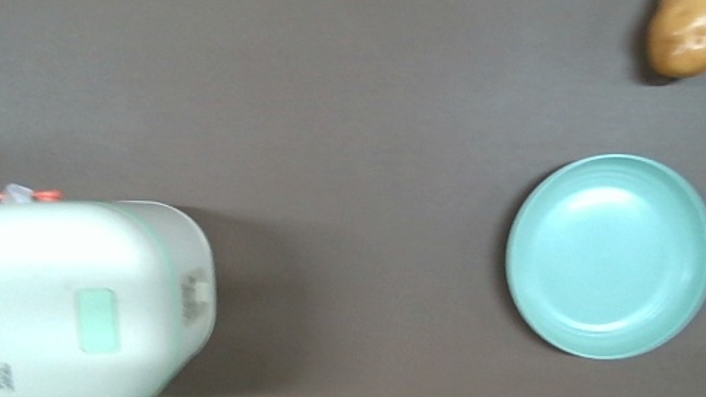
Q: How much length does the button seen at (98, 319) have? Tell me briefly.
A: Looks like 4.5 cm.
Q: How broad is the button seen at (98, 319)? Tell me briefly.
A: About 2.7 cm, judging by the image.
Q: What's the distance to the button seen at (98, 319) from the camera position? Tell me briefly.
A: 38.2 cm or so.
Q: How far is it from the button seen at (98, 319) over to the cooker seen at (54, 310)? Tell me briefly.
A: approx 2.9 cm
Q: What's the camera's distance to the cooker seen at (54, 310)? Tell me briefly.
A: Its depth is about 37.8 cm.
